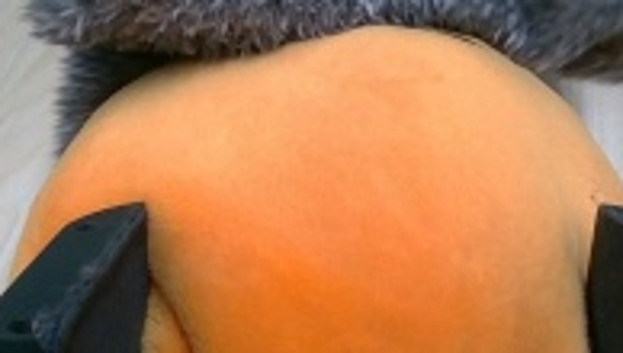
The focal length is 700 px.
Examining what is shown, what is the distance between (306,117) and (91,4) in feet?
0.14

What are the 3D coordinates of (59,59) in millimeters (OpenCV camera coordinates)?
(-102, -47, 283)

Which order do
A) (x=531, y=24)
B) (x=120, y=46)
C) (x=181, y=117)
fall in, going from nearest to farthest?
(x=181, y=117) < (x=120, y=46) < (x=531, y=24)

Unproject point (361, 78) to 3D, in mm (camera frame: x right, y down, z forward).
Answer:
(8, -16, 119)

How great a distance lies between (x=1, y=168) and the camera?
250mm

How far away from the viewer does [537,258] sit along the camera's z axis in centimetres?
9.2

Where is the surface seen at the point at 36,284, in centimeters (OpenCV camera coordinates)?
(-2.9, 1.1, 7.2)

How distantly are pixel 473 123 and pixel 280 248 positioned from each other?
0.03 meters

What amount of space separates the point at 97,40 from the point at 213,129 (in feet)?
0.14

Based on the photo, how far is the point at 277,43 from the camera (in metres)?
0.13

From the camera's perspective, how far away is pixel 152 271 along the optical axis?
3.64 inches

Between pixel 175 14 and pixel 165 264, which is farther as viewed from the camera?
pixel 175 14

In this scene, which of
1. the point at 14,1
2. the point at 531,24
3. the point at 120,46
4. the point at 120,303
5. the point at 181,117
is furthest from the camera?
the point at 14,1

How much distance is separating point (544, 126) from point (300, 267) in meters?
0.05

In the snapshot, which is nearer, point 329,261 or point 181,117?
point 329,261

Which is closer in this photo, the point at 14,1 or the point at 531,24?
the point at 531,24

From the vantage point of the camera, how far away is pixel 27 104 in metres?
0.27

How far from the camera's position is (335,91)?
11.6cm

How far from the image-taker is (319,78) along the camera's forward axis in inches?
4.68

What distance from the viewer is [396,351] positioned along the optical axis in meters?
0.08

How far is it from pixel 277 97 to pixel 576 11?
3.19 inches

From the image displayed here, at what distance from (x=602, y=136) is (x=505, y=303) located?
157 mm

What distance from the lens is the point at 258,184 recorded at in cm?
9.1
